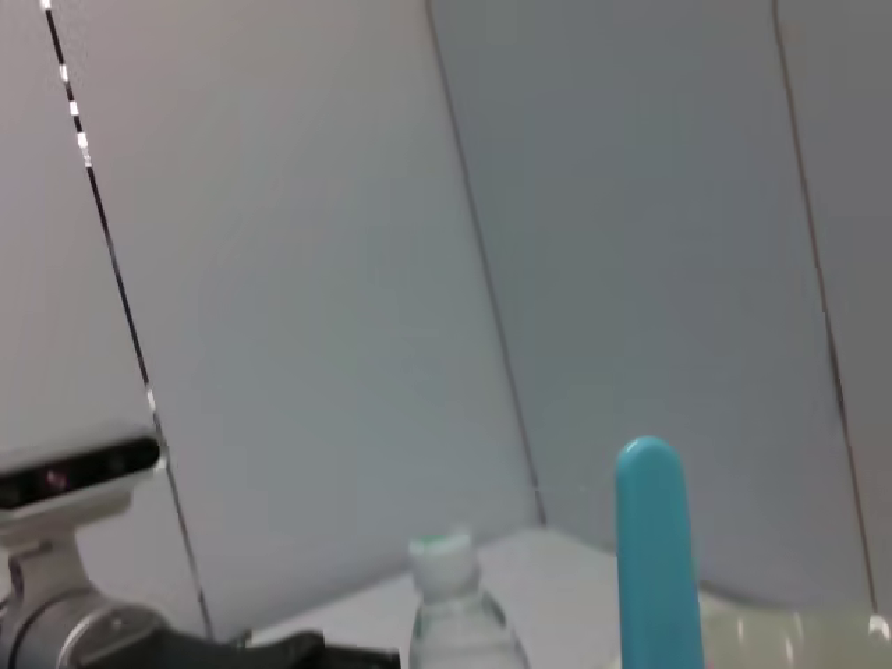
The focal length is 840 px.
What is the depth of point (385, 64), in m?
0.851
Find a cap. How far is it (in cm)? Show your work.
Location: (443, 560)
Edge pixels: (412, 574), (476, 558)
Size in pixels = sqrt((476 - 412)^2 + (574 - 558)^2) = 66 px
Real size ≈ 3.0 cm
Depth = focal length * real size / size in pixels = 840 * 3.0 / 66 = 38.2 cm
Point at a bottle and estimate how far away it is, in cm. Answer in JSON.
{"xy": [463, 630], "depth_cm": 38.2}
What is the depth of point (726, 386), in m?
0.606
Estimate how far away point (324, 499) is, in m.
0.840
